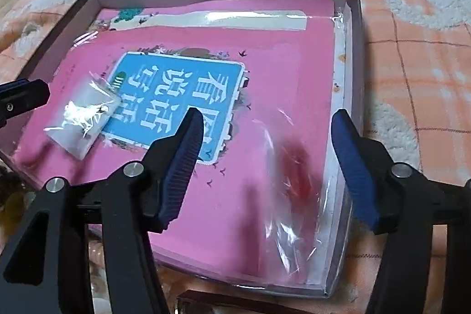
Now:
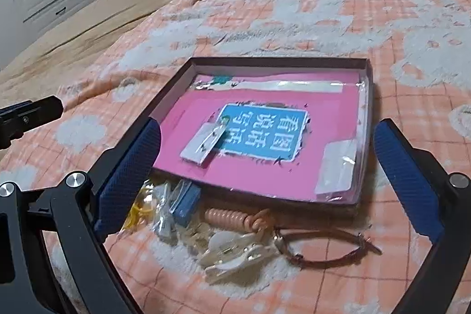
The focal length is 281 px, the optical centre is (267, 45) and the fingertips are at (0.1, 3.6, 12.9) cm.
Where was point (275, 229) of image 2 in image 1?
[179, 303]
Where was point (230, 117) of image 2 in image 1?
[125, 76]
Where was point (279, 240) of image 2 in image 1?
out of view
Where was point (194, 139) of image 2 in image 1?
[76, 114]
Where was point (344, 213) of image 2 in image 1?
[308, 297]
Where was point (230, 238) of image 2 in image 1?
[106, 311]
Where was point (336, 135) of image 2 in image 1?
[293, 113]
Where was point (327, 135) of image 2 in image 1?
[278, 113]
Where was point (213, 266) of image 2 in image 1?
out of view
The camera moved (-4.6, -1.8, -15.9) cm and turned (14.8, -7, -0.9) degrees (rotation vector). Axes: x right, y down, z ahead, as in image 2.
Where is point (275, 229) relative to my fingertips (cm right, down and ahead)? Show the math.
Match in image 1: (179, 303)
Lens distortion: too large to triangulate
Depth ≈ 22.0 cm
Right of the camera ≈ 0.8 cm
Down from the camera ≈ 17.0 cm
Offset = (right, down, depth) - fingertips = (0.8, 17.0, 22.0) - (0.1, 3.6, 12.9) = (0.7, 13.4, 9.1) cm
Between the fingers? no
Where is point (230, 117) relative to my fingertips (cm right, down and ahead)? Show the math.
Match in image 1: (125, 76)
Lens distortion: too large to triangulate
Depth ≈ 38.0 cm
Right of the camera ≈ -5.2 cm
Down from the camera ≈ 10.0 cm
Offset = (right, down, depth) - fingertips = (-5.2, 10.0, 38.0) - (0.1, 3.6, 12.9) = (-5.3, 6.4, 25.1) cm
Between the fingers? no
